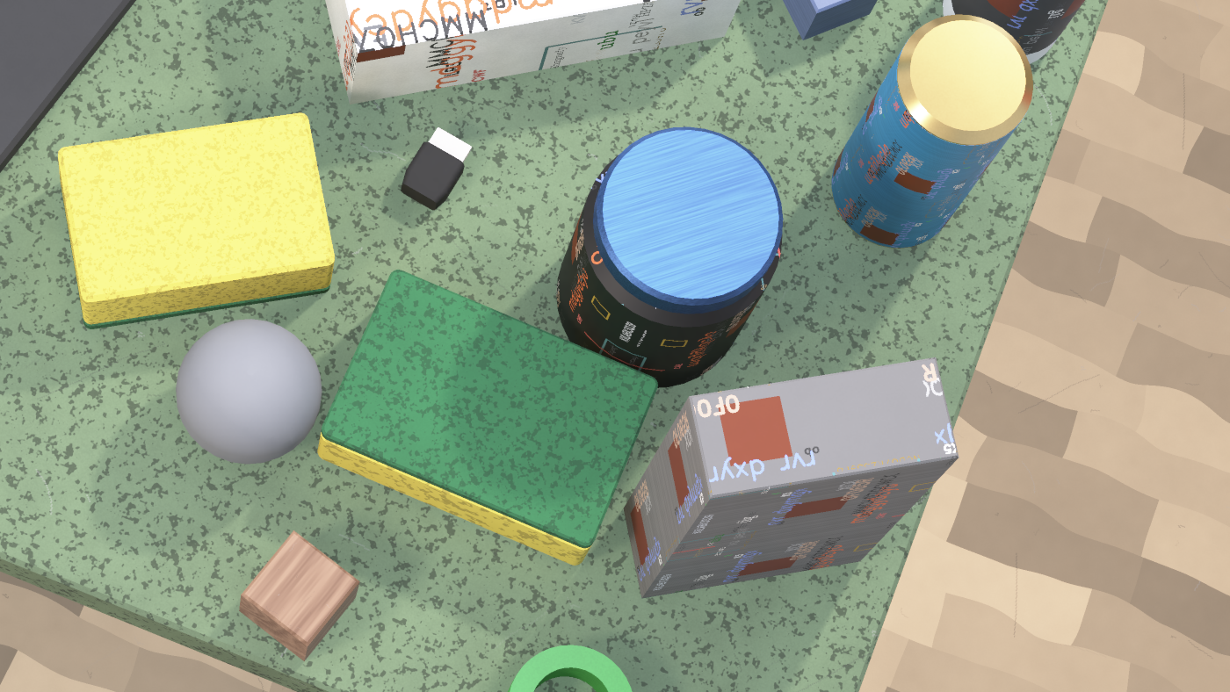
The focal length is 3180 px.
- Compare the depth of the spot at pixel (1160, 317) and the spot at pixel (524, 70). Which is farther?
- the spot at pixel (1160, 317)
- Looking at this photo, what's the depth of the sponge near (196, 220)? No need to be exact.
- about 1.2 m
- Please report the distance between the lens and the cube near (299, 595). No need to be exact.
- about 1.2 m
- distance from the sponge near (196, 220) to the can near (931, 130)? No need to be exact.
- about 0.3 m
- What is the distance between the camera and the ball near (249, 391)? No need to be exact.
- about 1.2 m
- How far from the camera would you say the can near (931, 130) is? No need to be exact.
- about 1.2 m
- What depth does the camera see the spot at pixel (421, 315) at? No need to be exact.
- about 1.3 m
